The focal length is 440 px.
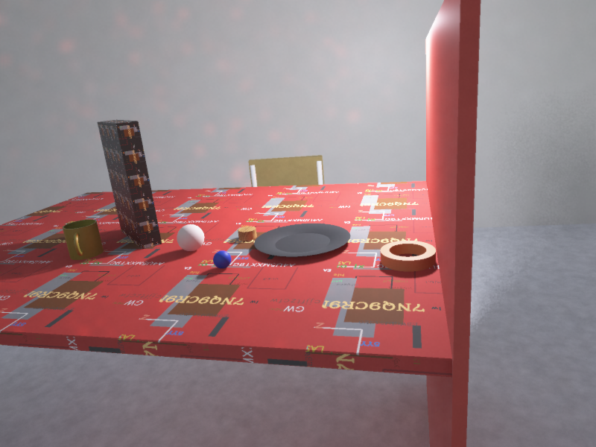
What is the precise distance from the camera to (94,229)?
3.697 feet

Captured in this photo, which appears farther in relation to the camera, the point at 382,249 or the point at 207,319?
the point at 382,249

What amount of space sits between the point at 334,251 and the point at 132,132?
571 mm

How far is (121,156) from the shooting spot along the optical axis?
43.07 inches

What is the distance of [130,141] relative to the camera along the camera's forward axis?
1.083 metres

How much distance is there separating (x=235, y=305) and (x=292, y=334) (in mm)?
158

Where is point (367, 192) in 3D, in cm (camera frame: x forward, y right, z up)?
(151.0, 23.7, 10.5)

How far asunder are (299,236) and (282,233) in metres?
0.047

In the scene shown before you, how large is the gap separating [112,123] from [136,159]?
0.332 ft

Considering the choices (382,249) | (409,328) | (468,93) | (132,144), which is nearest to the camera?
(468,93)

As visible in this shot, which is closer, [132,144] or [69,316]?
[69,316]

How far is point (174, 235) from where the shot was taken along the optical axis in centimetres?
124.8

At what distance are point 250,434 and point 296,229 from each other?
0.942 meters

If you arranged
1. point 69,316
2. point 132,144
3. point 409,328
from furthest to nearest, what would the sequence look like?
point 132,144 → point 69,316 → point 409,328

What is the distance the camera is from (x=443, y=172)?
0.727 meters

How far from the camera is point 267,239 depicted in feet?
3.635

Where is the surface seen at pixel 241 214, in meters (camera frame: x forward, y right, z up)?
(1.384, -0.176, 0.027)

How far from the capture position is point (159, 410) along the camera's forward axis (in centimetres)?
183.8

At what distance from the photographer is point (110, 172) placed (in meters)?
1.248

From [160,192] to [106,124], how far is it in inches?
26.87

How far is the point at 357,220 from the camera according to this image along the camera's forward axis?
122.3 centimetres

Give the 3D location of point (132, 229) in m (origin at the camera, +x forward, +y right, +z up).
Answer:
(1.188, -0.442, -0.017)
